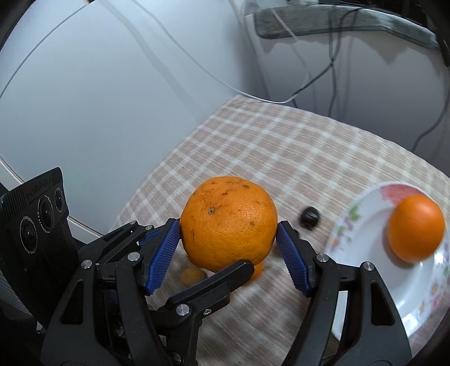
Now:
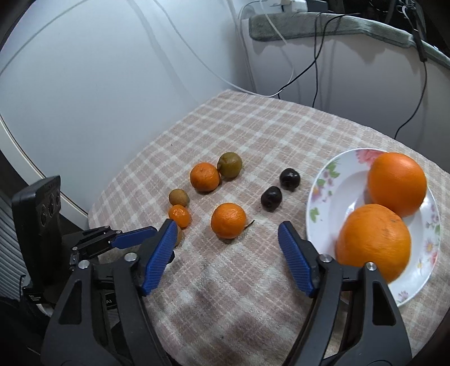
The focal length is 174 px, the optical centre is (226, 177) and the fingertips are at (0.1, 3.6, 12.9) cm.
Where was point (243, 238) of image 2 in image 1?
[261, 281]
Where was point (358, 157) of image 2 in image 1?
[382, 194]
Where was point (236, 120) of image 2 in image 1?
[250, 137]
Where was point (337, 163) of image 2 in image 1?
[360, 205]
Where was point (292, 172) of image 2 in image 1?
[312, 211]
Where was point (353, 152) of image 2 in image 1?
[378, 189]
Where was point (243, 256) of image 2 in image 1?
[260, 298]
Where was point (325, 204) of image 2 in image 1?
[343, 252]
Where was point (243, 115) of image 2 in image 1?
[258, 131]
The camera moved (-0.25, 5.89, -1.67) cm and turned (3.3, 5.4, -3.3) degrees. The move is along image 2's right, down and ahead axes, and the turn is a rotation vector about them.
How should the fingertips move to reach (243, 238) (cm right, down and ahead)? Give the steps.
In image 1: (261, 281)
Lens distortion: too large to triangulate
Estimated depth ≈ 17.4 cm
Right of the camera ≈ 1.9 cm
Down from the camera ≈ 6.4 cm
From the fingertips = (right, down, depth) − fingertips = (1.9, 6.4, 17.4) − (0.1, 3.6, 12.9) = (1.8, 2.8, 4.5) cm
Between the fingers? no
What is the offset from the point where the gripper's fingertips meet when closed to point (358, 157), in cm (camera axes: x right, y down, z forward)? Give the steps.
In image 1: (382, 194)
Lens distortion: too large to triangulate
Estimated depth ≈ 16.0 cm
Right of the camera ≈ 15.5 cm
Down from the camera ≈ -2.4 cm
From the fingertips = (right, down, depth) − fingertips = (15.5, -2.4, 16.0) − (0.1, 3.6, 12.9) = (15.4, -6.0, 3.1) cm
Between the fingers? no
